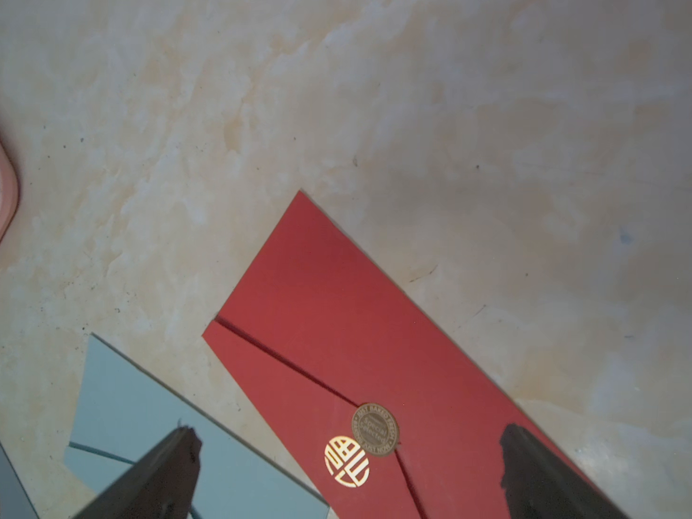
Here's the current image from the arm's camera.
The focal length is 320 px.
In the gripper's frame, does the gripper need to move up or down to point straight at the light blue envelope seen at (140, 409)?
Down
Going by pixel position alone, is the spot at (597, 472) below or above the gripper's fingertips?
Below
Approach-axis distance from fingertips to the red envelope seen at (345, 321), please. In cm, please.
7.2 cm
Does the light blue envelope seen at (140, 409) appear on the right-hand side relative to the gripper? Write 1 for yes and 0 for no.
0
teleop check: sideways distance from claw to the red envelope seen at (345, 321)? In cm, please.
Left: 0.4 cm
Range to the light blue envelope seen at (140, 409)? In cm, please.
22.7 cm
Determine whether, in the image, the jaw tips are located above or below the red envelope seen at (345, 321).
Below
